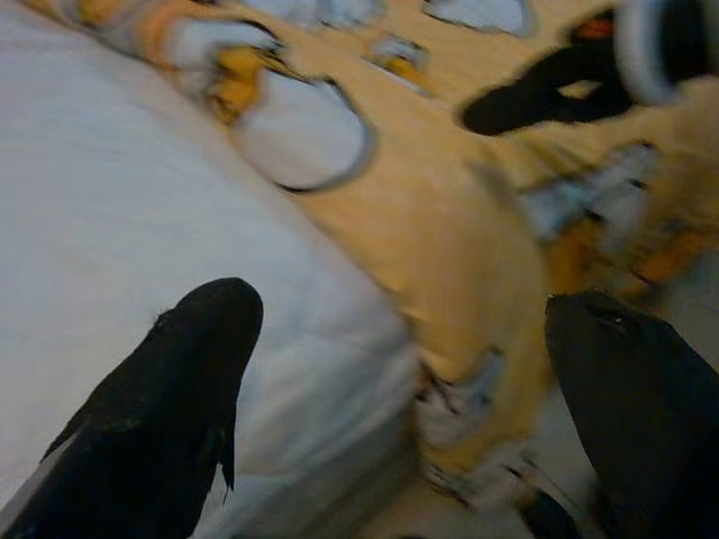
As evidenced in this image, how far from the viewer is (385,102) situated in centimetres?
37.3

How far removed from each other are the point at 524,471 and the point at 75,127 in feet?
2.053

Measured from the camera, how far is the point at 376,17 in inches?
20.26

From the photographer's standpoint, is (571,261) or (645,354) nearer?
(645,354)

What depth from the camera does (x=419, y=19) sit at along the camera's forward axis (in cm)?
51.1

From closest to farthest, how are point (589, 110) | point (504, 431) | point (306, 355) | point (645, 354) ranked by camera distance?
point (645, 354) → point (589, 110) → point (306, 355) → point (504, 431)

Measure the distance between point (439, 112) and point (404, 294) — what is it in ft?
0.515

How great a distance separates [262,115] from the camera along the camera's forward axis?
370mm

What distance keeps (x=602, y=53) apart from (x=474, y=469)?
421mm

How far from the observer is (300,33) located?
1.357ft

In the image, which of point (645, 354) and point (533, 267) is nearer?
point (645, 354)

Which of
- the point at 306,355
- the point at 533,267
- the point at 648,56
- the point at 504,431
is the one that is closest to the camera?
the point at 648,56

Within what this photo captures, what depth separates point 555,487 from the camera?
78.7 centimetres

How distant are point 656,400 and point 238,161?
38.7 cm

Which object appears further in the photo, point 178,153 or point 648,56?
point 178,153

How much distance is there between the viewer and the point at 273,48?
39.2 cm

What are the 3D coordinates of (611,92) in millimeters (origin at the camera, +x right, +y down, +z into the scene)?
(137, -101, 248)

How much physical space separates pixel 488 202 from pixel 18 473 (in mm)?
359

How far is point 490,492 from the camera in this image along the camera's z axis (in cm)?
56.8

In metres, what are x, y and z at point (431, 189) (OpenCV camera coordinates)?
(0.052, -0.064, 0.344)

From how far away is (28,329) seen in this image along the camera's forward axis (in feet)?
1.025

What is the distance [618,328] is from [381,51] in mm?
465

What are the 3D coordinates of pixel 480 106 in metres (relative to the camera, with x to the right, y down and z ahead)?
(0.081, -0.117, 0.313)
